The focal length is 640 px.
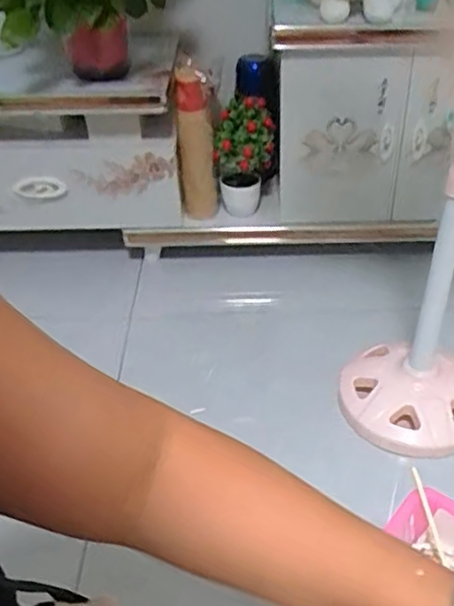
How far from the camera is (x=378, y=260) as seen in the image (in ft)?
4.80

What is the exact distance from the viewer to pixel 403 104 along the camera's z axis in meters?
1.26

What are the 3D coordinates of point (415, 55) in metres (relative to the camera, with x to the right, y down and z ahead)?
(0.342, -0.441, 1.182)

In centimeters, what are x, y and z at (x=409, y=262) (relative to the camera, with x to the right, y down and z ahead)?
(41.1, -8.8, 142.8)

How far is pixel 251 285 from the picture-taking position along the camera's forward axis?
153.9 centimetres

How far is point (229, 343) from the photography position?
5.149 ft

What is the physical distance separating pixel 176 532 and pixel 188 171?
1.10m

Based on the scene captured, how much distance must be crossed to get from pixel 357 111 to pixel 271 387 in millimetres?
651

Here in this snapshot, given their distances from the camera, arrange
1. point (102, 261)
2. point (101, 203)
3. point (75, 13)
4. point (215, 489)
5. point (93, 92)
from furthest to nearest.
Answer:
point (102, 261) → point (101, 203) → point (93, 92) → point (75, 13) → point (215, 489)

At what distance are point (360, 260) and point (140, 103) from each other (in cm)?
58.4

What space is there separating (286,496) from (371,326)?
1119 millimetres

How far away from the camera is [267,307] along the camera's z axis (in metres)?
1.53

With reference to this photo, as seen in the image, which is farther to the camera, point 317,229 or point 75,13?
point 317,229

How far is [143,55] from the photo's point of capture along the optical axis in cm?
139.9

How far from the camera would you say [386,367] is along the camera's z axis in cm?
113.2

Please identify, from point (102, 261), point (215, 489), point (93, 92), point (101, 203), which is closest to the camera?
point (215, 489)

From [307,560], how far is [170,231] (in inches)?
44.38

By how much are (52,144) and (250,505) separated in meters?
1.20

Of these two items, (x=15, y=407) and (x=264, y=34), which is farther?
(x=264, y=34)

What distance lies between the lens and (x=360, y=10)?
3.835 ft

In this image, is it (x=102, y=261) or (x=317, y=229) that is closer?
(x=317, y=229)

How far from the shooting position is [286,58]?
4.006 ft

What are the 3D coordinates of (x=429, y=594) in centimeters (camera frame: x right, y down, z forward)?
(11.2, 16.1, 33.3)
